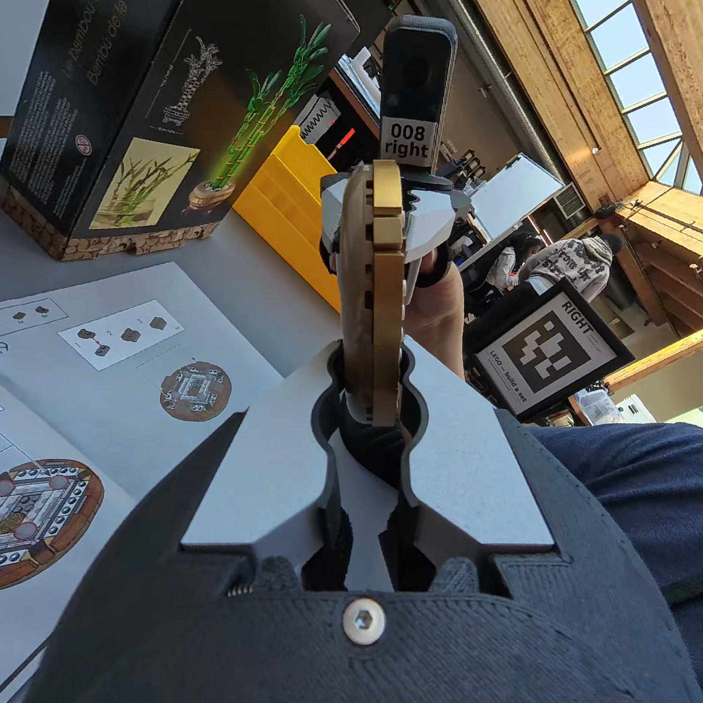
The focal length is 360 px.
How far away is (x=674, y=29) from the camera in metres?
3.123

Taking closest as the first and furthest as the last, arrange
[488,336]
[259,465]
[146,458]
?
[259,465] < [146,458] < [488,336]

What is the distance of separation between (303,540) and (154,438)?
0.239 meters

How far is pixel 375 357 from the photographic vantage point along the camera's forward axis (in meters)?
0.106

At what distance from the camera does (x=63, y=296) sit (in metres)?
0.283

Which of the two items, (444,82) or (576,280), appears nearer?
(444,82)

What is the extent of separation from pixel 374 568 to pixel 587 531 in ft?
1.109

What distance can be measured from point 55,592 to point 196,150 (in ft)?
1.000

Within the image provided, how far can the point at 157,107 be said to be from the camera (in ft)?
0.803

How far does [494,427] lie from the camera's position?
0.281 ft

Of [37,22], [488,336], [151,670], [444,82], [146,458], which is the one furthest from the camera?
[488,336]

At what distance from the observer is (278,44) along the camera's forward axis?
0.276 metres

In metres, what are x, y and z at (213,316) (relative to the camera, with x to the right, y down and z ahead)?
(-0.141, -0.034, 0.384)

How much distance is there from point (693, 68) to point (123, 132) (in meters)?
5.054

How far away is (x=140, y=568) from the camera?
0.200 ft

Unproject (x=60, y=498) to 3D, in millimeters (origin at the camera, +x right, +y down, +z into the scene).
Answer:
(-155, 80, 198)

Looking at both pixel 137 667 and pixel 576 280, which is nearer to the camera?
pixel 137 667

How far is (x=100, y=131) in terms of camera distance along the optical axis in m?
0.242

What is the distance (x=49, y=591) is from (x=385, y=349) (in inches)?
8.31

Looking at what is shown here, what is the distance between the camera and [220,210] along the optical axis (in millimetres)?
423

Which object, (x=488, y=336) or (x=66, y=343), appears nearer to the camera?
(x=66, y=343)

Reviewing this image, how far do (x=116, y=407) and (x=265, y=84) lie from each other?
26.9cm

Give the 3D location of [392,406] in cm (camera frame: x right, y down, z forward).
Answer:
(1.5, 1.9, 11.9)
